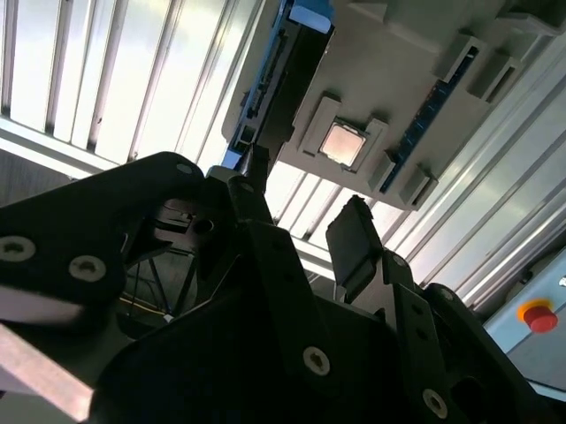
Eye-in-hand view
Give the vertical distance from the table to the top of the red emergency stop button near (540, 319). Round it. Its top is 2 inches up.
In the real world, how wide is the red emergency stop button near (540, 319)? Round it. Maybe 1 inch.
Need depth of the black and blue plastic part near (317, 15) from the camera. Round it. Approximately 5 inches.
